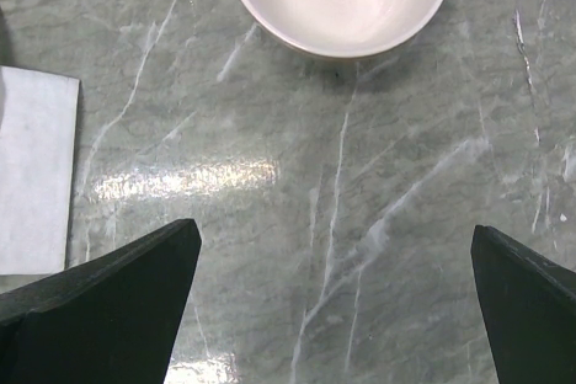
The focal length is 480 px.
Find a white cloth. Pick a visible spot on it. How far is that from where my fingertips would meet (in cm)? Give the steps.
Where the fingertips would meet: pixel (333, 234), depth: about 14.9 cm
White cloth: pixel (25, 216), depth: about 25.1 cm
Ahead = object depth - fingertip depth = 25.1 - 14.9 = 10.2 cm
Right of the fingertips: about -16.7 cm
Down from the fingertips: about 0.3 cm
Total distance = sqrt(ahead^2 + right^2 + down^2) = sqrt(10.2^2 + (-16.7)^2 + 0.3^2) = 19.6 cm
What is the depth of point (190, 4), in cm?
28.4
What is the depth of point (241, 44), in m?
0.287
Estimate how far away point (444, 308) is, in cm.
29.1
